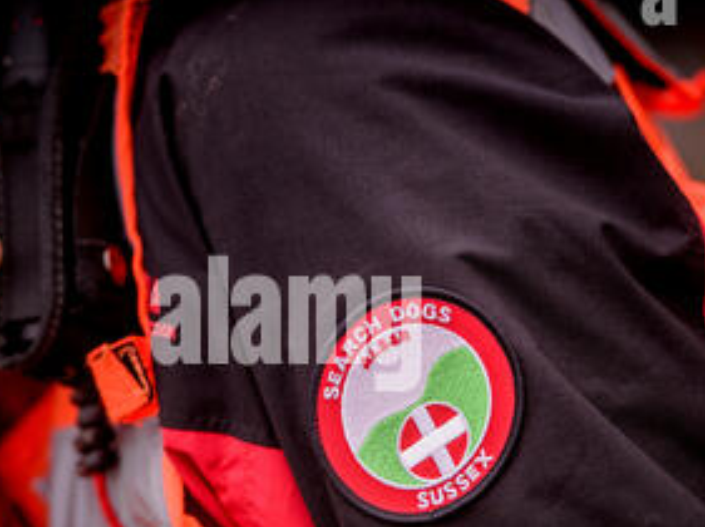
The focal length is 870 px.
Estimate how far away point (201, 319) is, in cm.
38.6
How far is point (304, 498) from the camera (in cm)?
36.5
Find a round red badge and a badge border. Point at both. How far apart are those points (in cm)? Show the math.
Round red badge: at (417, 407), depth ~ 33.8 cm
Badge border: at (505, 447), depth ~ 32.5 cm
Difference across the image ~ 3.4 cm
Depth difference = 33.8 - 32.5 = 1.3 cm
Distance = sqrt(difference across the image**2 + depth difference**2) = sqrt(3.4**2 + 1.3**2) = 3.6 cm
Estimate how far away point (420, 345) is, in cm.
33.6
